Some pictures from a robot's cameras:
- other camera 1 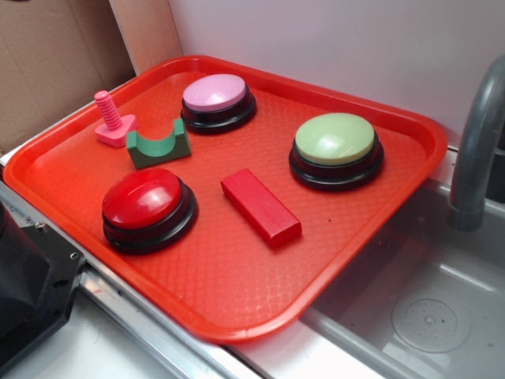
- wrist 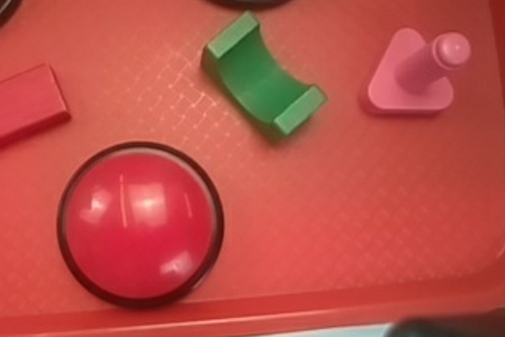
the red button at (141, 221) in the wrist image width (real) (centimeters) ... 8.0
